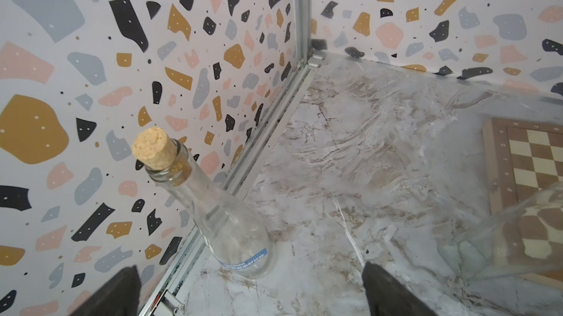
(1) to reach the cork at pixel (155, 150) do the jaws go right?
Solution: no
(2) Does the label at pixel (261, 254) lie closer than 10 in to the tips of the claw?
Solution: yes
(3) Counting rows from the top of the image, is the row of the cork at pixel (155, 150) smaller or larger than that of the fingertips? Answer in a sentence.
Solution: The row number is smaller for the cork at pixel (155, 150).
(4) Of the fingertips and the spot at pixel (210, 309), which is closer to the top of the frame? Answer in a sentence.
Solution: The fingertips are nearer the top of the frame than the spot at pixel (210, 309).
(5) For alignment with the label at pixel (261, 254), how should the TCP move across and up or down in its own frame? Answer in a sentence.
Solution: You'd move 0.5 in right and 5.8 in down.
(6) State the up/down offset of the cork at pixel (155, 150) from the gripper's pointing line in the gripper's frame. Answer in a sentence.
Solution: I'd say 1.0 in up.
